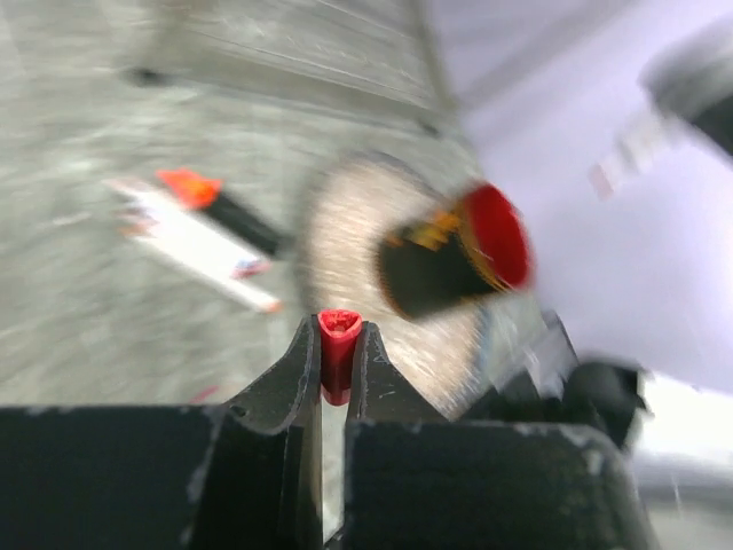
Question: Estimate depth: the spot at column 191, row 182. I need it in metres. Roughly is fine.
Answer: About 0.31 metres from the camera.

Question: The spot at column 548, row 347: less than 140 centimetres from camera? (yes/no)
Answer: Yes.

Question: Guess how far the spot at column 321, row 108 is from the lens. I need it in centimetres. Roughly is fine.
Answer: It's roughly 46 centimetres from the lens.

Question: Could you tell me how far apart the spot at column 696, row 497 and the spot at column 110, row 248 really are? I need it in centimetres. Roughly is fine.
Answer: Estimated: 79 centimetres.

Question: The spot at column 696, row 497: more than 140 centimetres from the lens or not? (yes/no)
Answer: No.

